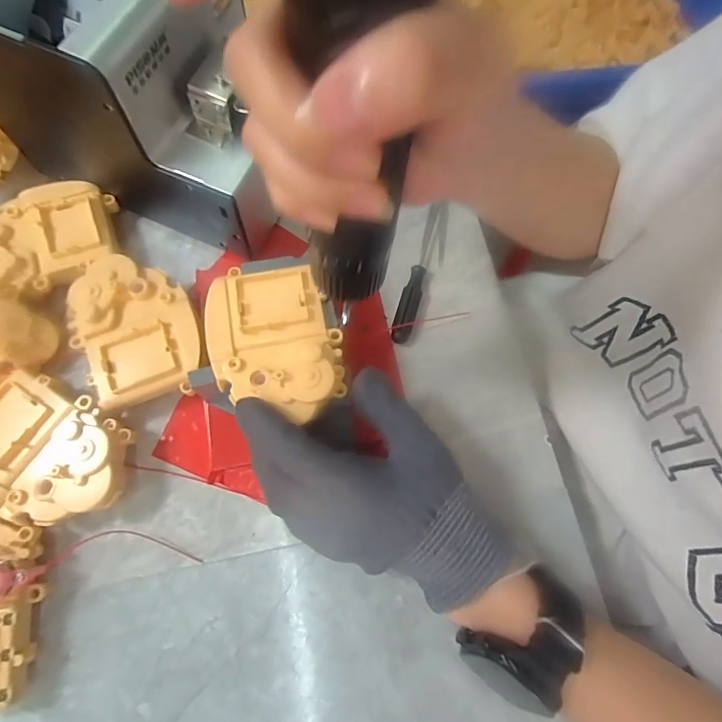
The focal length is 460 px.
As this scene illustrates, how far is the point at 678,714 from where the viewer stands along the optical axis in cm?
23.6

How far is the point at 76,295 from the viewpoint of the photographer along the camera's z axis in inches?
11.54

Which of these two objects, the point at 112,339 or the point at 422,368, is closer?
the point at 112,339

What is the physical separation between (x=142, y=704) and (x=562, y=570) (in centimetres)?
24.7

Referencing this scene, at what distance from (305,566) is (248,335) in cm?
14.2

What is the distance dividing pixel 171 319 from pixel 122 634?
0.599ft

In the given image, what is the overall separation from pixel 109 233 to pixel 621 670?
395 millimetres

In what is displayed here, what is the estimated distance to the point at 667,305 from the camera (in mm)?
270

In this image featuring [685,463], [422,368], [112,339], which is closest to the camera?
[685,463]

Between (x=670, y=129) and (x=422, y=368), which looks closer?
(x=670, y=129)

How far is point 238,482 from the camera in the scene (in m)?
0.300

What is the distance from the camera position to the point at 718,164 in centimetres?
21.3

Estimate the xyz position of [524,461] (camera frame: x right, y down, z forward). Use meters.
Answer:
(0.107, 0.065, 0.310)

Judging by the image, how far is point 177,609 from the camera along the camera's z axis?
0.277 m

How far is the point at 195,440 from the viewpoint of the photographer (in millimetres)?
308

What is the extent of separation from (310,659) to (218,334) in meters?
0.191

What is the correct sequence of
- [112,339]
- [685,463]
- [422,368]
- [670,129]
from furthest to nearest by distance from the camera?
[422,368] > [112,339] > [685,463] > [670,129]

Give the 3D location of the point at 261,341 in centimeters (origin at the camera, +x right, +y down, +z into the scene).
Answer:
(-5.7, -1.2, 26.6)

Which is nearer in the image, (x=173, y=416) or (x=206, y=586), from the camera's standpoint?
(x=206, y=586)

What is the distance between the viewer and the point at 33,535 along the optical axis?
0.856 feet

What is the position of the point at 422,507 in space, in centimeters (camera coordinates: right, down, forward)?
(3.1, 7.3, 23.9)

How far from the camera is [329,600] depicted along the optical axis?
282 millimetres

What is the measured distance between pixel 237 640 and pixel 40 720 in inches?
4.24
